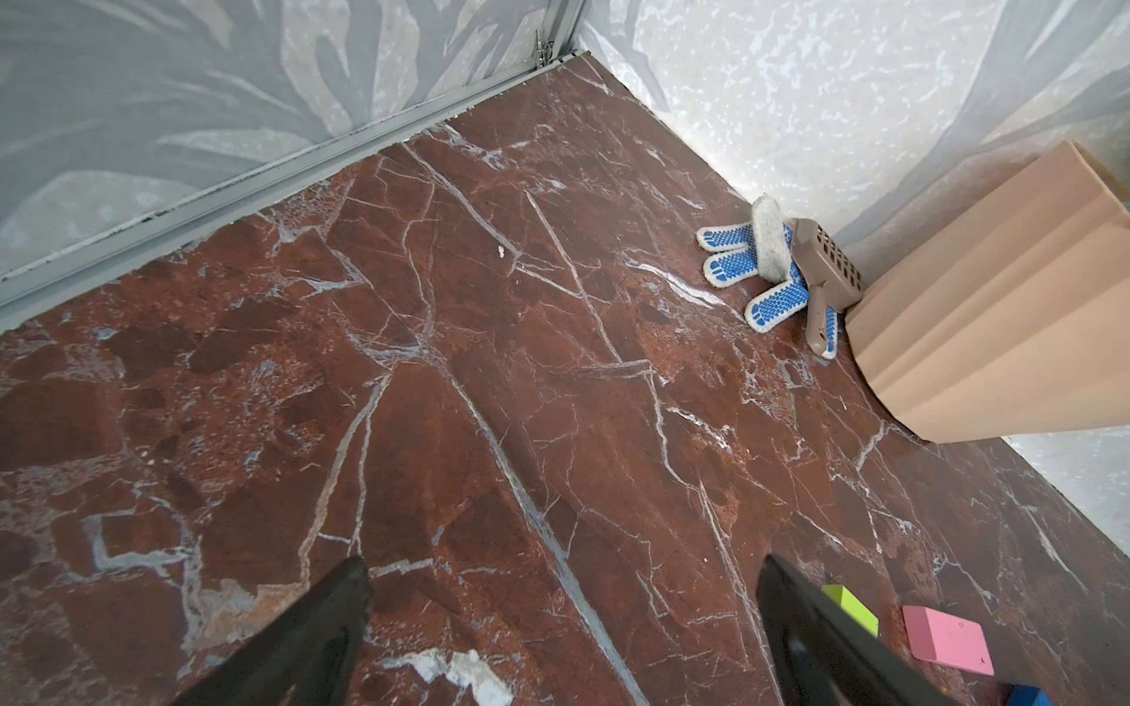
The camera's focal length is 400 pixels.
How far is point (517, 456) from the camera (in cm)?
21.1
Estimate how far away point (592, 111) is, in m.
0.390
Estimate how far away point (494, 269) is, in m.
0.257
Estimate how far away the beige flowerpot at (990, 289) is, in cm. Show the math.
Actual span: about 18.1 cm
Edges: (982, 199), (1005, 434)
Apparent span = sqrt((1005 - 982)^2 + (434 - 199)^2) = 236 px
Depth = focal length * actual span / apparent span = 400 * 18.1 / 236 = 30.7 cm
